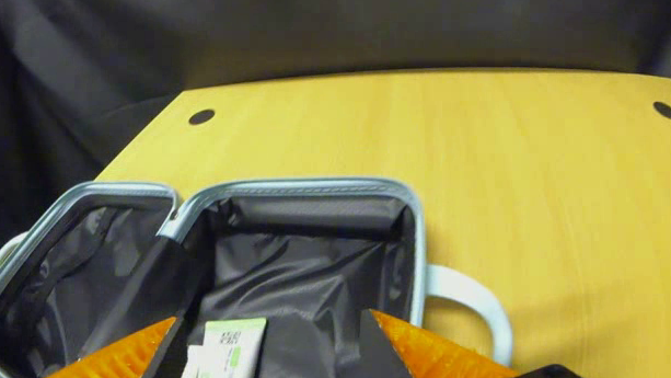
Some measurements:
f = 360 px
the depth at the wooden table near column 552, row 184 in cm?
about 35.2 cm
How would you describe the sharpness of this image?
The image is somewhat soft and slightly blurred.
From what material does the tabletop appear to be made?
The tabletop appears to be made of light-coloured wood or a wood-effect laminate.
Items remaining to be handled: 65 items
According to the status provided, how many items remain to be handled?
There are 65 items remaining to be handled.
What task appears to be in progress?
The gripper appears to be either placing a small packet into an open zippered case or removing it from there.
